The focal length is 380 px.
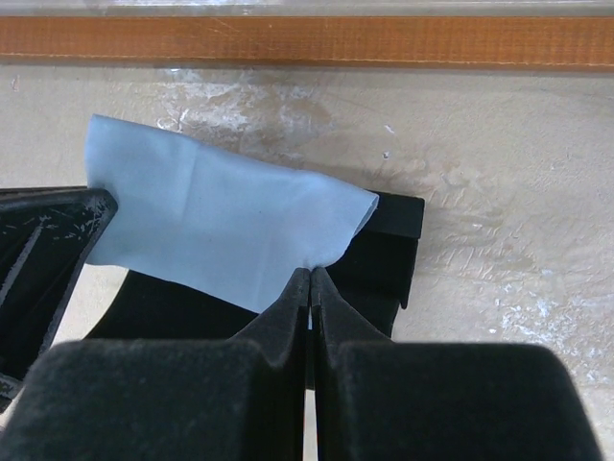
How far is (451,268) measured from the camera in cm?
20.0

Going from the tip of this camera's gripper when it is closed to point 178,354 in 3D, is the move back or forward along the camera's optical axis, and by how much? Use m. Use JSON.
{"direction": "back", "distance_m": 0.116}

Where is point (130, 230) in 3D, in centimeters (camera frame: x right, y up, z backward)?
(-8.4, 0.2, -17.3)

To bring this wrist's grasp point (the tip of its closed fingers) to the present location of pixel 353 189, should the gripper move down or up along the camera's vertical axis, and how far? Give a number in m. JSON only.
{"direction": "up", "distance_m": 0.034}

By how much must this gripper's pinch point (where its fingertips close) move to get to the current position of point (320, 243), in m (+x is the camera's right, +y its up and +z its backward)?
(0.004, 0.013, 0.000)

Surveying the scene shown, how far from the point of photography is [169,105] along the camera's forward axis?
21.1cm

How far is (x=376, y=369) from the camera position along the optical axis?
0.033m

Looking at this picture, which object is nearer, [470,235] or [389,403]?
[389,403]

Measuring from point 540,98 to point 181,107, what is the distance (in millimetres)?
186

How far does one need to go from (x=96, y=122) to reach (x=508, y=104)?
193 mm

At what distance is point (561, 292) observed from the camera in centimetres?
19.3

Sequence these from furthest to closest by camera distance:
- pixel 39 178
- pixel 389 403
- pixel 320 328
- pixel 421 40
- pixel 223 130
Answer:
pixel 39 178
pixel 223 130
pixel 421 40
pixel 320 328
pixel 389 403

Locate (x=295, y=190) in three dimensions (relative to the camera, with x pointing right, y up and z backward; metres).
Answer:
(-0.008, 0.019, -0.160)

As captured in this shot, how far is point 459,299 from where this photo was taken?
202mm

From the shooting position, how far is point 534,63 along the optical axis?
15.7 cm

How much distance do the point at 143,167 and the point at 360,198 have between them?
97 millimetres

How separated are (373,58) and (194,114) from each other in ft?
0.339

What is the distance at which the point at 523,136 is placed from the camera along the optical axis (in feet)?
0.605

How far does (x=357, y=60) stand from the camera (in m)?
0.169

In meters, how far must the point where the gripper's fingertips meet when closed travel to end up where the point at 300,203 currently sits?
0.031

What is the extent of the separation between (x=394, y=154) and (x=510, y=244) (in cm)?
7.6

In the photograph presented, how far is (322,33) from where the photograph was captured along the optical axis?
16.9 cm

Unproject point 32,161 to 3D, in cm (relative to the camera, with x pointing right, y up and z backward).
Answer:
(-17.4, 4.5, -23.0)

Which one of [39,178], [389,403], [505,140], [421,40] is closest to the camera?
[389,403]

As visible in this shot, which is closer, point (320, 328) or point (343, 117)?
point (320, 328)

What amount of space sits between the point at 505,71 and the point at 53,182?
263 millimetres

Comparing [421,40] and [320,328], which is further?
[421,40]
